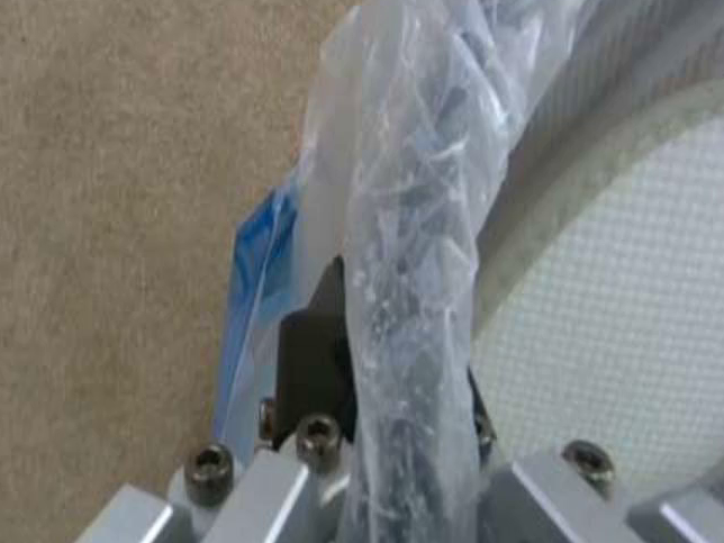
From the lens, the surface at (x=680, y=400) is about 211 mm away.
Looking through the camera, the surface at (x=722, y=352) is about 207 mm away.
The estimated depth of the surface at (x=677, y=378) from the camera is 208 mm.
